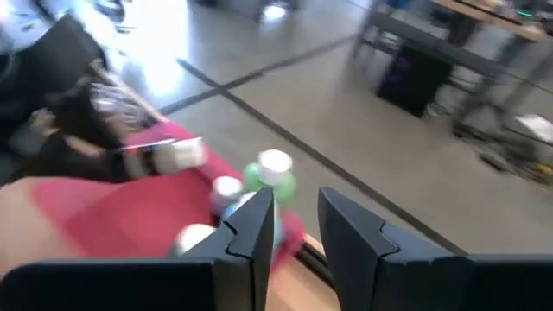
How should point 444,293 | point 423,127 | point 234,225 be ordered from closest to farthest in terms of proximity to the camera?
1. point 444,293
2. point 234,225
3. point 423,127

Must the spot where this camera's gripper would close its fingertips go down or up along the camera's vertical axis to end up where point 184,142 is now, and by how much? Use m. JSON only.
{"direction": "up", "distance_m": 0.029}

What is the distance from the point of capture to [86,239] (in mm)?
330

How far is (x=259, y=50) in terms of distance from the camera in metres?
2.732

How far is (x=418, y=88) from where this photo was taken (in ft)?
7.616

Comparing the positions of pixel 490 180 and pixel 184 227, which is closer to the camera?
pixel 184 227

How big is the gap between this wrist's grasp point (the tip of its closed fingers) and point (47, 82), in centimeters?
19.7

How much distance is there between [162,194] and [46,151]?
20.5 cm

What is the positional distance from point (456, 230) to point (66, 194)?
187.5cm

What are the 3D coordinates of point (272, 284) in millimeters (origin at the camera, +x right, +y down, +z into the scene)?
(-3, 160, 340)

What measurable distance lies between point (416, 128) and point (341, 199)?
8.264 feet

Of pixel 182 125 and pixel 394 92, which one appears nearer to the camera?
pixel 182 125

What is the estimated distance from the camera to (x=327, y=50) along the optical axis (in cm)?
307.1

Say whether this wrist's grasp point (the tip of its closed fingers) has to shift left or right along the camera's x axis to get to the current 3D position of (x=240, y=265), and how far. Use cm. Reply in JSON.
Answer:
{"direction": "left", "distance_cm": 1.6}

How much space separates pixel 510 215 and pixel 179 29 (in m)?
3.053

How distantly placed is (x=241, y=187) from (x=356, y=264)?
24.3 cm

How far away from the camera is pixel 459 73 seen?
2586mm

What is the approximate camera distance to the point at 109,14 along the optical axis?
81.45 inches

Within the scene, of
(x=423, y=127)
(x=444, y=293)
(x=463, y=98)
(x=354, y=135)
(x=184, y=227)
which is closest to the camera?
(x=444, y=293)

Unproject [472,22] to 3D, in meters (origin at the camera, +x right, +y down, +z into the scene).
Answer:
(1.773, -1.168, 2.500)

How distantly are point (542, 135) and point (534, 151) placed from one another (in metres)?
0.152

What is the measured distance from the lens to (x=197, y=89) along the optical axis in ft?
6.799

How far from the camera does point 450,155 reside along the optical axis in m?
2.154

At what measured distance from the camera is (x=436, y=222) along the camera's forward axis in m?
1.634

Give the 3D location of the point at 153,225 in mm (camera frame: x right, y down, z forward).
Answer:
(-156, 93, 361)

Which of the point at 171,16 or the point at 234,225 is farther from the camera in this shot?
the point at 171,16

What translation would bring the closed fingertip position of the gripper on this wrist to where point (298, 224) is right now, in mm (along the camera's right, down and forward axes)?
(18, 66, 226)
